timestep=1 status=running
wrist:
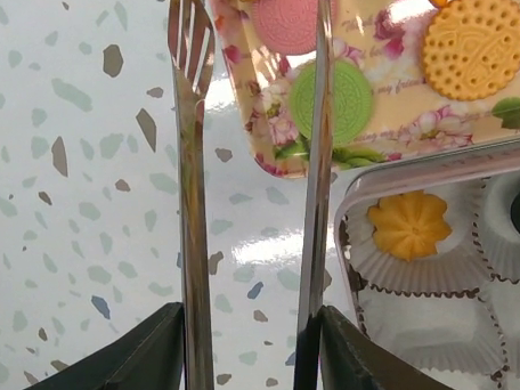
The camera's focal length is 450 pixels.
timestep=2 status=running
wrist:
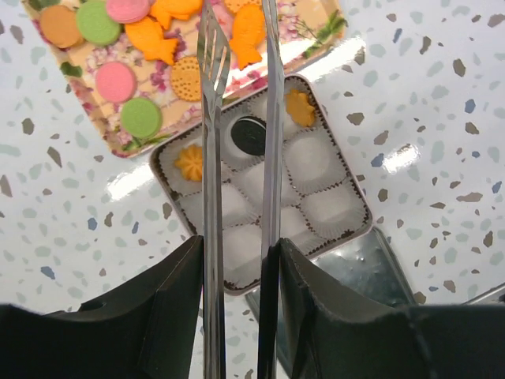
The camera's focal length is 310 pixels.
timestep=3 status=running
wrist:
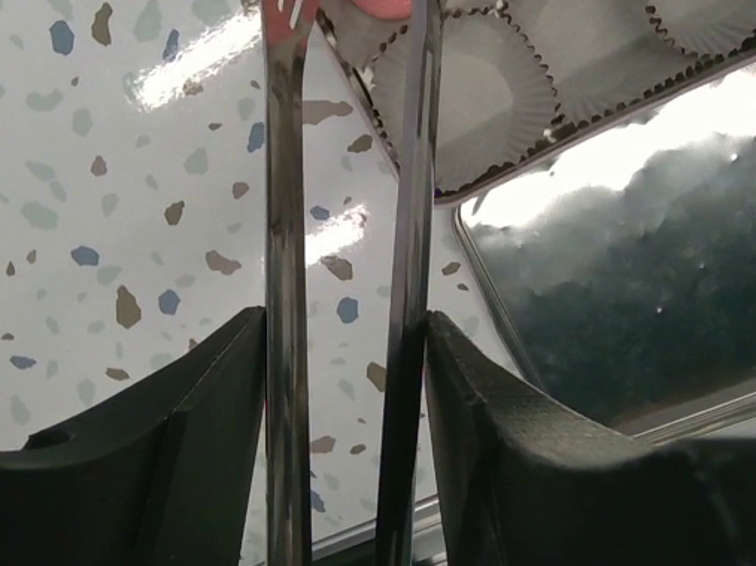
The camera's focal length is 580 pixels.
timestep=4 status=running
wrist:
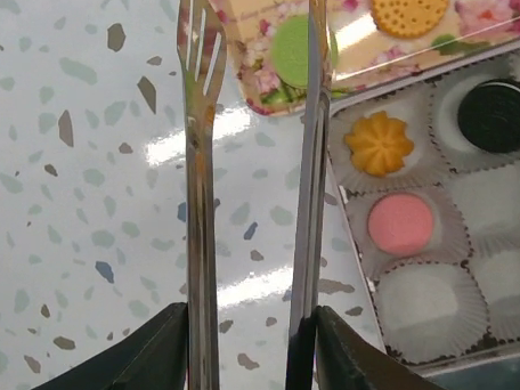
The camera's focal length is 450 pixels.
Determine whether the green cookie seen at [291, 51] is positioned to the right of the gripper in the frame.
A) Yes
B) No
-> A) Yes
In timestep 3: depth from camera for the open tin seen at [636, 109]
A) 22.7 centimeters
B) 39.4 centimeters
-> A) 22.7 centimeters
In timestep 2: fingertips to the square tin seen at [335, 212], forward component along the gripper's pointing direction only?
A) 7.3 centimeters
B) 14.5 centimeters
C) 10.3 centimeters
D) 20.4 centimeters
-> B) 14.5 centimeters
